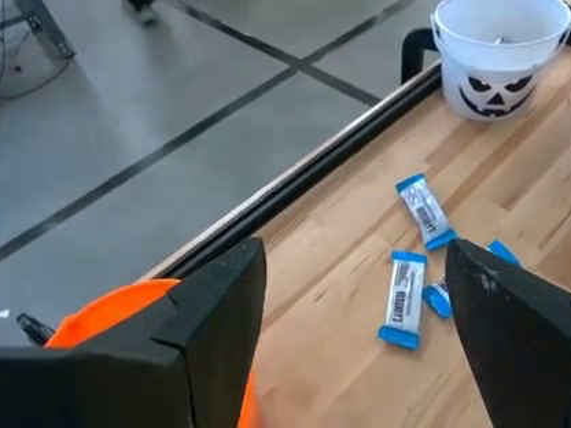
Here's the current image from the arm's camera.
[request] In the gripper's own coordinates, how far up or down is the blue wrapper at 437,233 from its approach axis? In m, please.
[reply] 0.139 m down
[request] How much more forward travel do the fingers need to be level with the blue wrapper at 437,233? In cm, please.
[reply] approximately 29.8 cm
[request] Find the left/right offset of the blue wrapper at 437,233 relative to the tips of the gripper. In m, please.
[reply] 0.104 m right
